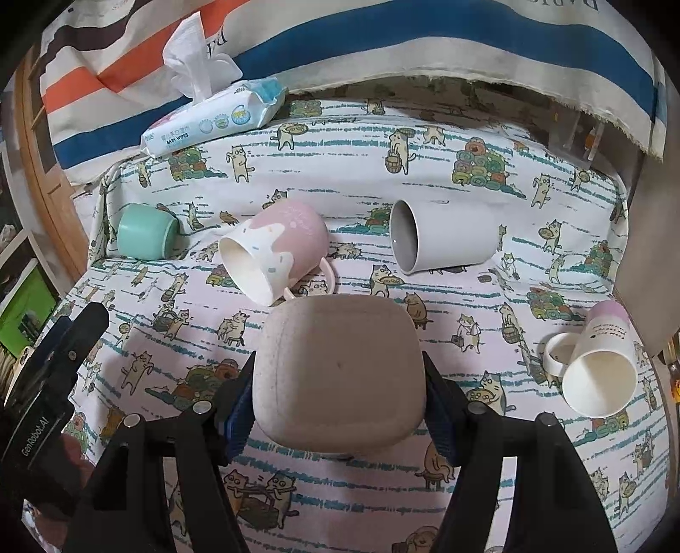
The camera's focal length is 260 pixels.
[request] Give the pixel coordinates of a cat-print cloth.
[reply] (468, 170)
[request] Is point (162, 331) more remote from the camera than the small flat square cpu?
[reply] not in view
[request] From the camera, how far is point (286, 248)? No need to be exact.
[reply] about 23 cm
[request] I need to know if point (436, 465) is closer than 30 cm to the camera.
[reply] yep
